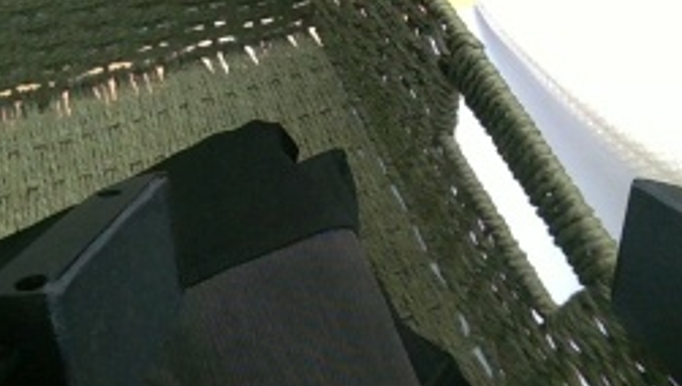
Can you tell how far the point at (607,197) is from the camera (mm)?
293 mm.

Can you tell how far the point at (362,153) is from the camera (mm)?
303 mm.

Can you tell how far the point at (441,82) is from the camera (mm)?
208 mm.

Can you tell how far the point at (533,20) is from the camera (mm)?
328 mm.

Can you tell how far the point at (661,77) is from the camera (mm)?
309 mm.

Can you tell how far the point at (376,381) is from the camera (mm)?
150 mm.

